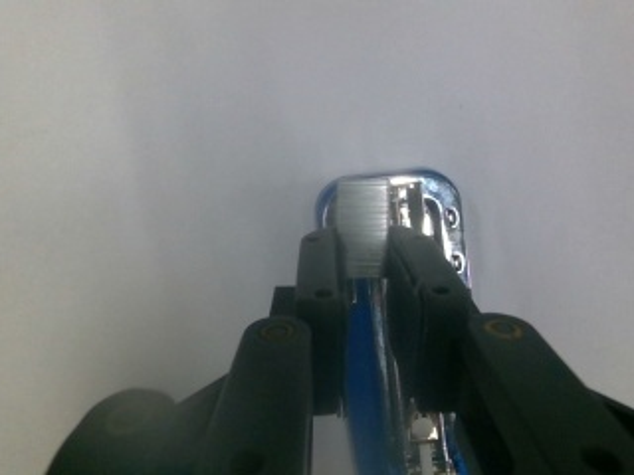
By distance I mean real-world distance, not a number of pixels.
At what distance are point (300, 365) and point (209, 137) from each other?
0.138 metres

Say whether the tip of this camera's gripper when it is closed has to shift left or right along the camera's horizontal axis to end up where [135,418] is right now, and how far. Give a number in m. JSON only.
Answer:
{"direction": "left", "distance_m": 0.035}

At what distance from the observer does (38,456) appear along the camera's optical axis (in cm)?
18.4

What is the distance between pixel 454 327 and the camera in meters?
0.076

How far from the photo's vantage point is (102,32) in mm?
182

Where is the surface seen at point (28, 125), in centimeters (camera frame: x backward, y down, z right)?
(-18.3, -4.7, -12.2)

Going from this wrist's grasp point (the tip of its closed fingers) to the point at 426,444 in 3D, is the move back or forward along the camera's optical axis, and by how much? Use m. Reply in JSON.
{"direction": "forward", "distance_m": 0.031}

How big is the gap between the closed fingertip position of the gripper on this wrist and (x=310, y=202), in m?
0.071

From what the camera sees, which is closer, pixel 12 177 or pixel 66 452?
pixel 66 452

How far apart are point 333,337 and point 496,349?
2.7 cm

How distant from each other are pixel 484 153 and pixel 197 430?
15.7 cm

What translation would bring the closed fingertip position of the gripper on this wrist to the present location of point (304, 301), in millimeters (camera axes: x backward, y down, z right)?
(34, 5, -13)

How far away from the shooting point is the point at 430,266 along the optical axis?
0.289 feet

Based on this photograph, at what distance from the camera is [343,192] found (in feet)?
0.393

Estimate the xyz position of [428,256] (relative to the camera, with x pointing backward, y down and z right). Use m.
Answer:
(-0.093, 0.004, 0.024)

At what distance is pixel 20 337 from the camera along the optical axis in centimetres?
18.4

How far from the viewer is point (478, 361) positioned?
6.7 centimetres

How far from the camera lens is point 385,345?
0.496ft

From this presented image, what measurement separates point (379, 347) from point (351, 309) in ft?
0.056

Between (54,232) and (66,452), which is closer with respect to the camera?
(66,452)

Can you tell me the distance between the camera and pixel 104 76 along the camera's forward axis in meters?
0.182

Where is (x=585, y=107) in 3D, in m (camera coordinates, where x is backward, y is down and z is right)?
(-0.174, -0.053, 0.110)

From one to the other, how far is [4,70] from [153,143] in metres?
0.071
